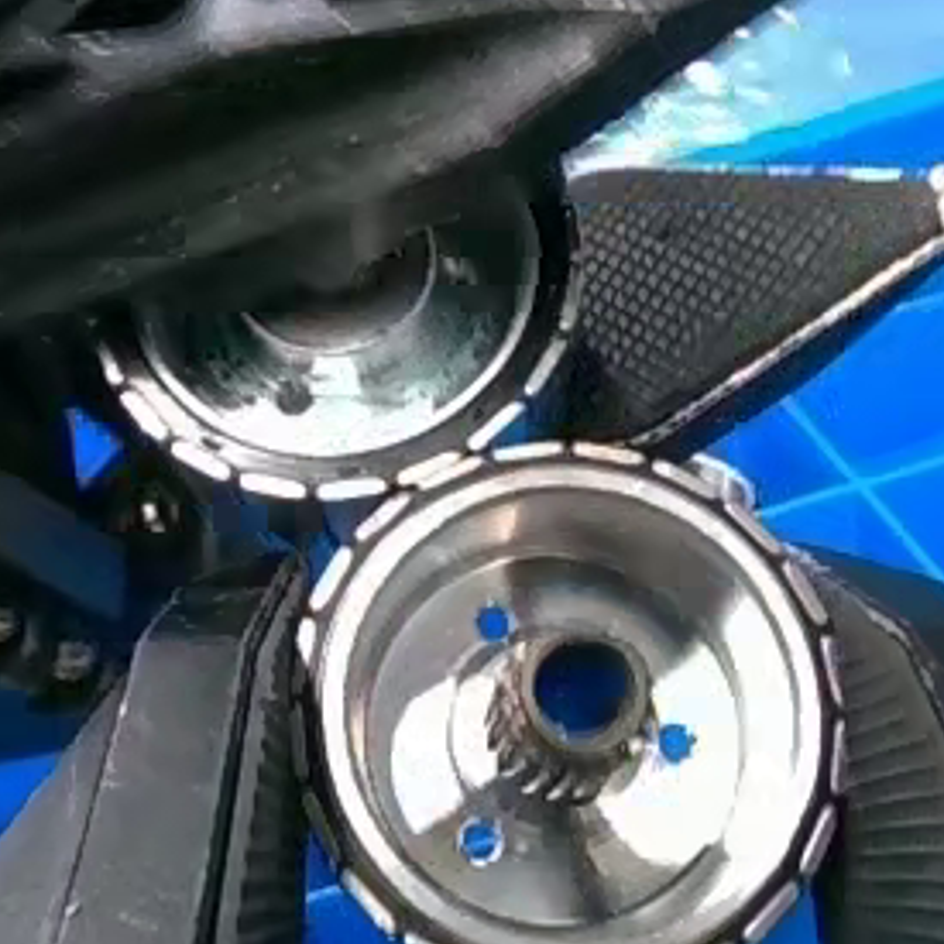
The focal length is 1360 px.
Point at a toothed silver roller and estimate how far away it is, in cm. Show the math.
Position in the image: (578, 784)
Edge pixels: (321, 742), (838, 708)
Span in the image = √((838 − 321)² + (742 − 708)²) = 518 px
True span ≈ 3.1 cm
Depth = focal length × true span / span in the image = 1360 × 3.1 / 518 = 8.1 cm
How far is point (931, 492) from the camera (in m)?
0.225
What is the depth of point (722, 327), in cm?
11.0
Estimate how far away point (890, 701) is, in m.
0.078
